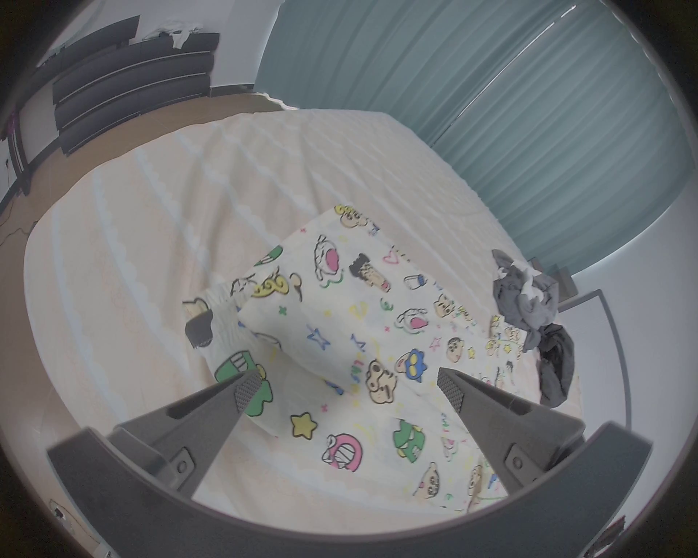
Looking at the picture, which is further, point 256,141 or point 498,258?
point 498,258

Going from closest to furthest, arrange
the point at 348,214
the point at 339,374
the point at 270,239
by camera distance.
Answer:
the point at 339,374 < the point at 270,239 < the point at 348,214

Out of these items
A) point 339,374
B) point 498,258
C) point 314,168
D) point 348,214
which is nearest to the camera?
point 339,374

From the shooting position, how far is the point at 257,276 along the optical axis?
0.553ft

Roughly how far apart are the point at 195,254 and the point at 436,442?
325mm

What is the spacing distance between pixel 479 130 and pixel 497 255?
3.060ft

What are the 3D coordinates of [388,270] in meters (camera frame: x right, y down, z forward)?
(0.055, -0.011, 0.259)

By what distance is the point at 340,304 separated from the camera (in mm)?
198

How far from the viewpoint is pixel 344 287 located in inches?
8.24

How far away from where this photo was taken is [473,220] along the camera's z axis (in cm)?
60.3

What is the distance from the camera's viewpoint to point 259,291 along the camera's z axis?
15.8cm

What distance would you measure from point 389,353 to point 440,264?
0.740 feet

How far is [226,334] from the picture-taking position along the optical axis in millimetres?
124

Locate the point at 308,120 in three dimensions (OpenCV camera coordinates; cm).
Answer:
(-10.4, -40.3, 38.7)

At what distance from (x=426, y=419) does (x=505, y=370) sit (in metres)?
0.28

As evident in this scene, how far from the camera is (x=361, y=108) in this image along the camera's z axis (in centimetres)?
106.8

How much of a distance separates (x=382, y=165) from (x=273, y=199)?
334 mm

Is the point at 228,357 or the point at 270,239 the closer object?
the point at 228,357

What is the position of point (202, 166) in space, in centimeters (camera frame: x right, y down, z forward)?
(-19.9, -15.2, 19.2)

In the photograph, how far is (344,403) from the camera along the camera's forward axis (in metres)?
0.14

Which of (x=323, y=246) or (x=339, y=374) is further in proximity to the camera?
(x=323, y=246)

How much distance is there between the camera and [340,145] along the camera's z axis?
386 millimetres

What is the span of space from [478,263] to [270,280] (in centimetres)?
51.5
